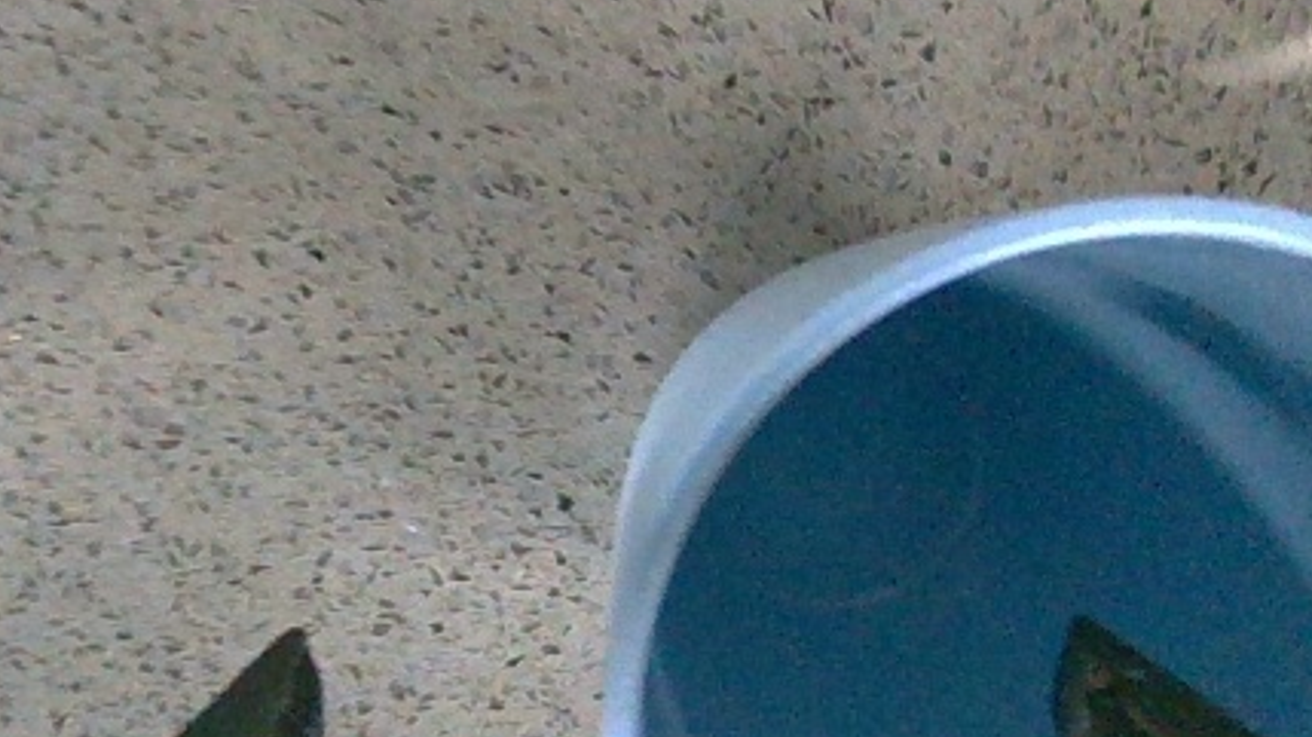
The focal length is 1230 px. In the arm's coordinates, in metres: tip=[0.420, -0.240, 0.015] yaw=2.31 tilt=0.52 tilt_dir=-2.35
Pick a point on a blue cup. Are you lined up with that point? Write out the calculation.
Blue cup: pixel (1215, 429)
Going straight down, the gripper lands at: (659, 666)
Error right in the picture ≈ 0.063 m
Error up in the picture ≈ 0.021 m
Picture right, in the arm's axes = (cos(yaw), sin(yaw)) = (cos(2.31), sin(2.31)) = (-0.674, 0.739)
Picture up, in the arm's axes = (-sin(yaw), cos(yaw)) = (-0.739, -0.674)
Move = error right × picture right + error up × picture up = 0.063 × (-0.674, 0.739) + 0.021 × (-0.739, -0.674) = (-0.058, 0.032) m
Target = tip + move = (0.420, -0.240) + (-0.058, 0.032) = (0.362, -0.208) m
Distance to move = √((-0.058)² + 0.032²) = 0.066 m
Lined up (within 0.02 m)? 0.066 ≥ 0.02, so no
